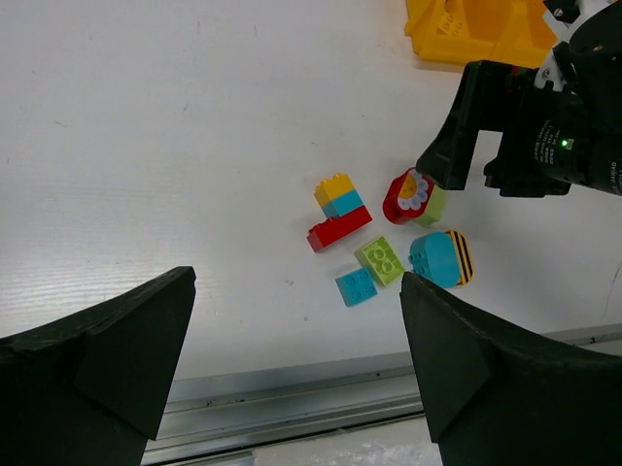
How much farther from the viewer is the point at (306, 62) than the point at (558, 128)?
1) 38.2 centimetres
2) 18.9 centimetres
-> 2
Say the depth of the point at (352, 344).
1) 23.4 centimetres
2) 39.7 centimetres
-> 2
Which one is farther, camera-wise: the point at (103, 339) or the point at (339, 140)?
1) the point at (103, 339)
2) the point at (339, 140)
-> 2
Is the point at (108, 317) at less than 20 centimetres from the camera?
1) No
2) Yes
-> 2
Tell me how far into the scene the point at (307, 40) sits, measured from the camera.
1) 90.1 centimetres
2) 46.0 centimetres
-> 2
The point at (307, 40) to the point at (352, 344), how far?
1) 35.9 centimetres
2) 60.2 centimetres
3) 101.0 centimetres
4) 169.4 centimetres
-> 1
